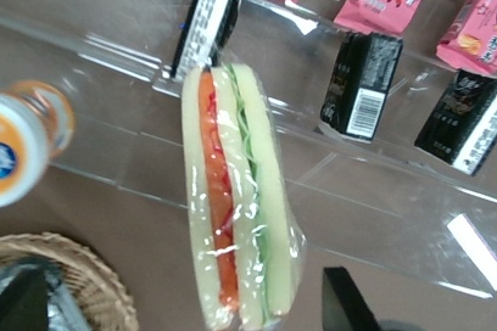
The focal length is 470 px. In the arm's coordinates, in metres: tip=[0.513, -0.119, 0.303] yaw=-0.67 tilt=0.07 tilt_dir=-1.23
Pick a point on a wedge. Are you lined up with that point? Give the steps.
Wedge: at (240, 202)
Spot straight below the gripper: (190, 175)
Error right in the image: about 0.026 m
Error up in the image: about -0.012 m
Image right, in the arm's axes = (cos(yaw), sin(yaw)) = (cos(-0.67), sin(-0.67)) = (0.784, -0.621)
Image up, in the arm's axes = (-sin(yaw), cos(yaw)) = (0.621, 0.784)
Move = error right * image right + error up * image up = 0.026 * (0.784, -0.621) + (-0.012) * (0.621, 0.784) = (0.013, -0.026) m
Goal = tip + move = (0.513, -0.119) + (0.013, -0.026) = (0.526, -0.145) m
Distance to move = sqrt(0.013^2 + (-0.026)^2) = 0.029 m
Lined up (within 0.02 m)? 0.029 >= 0.02, so no
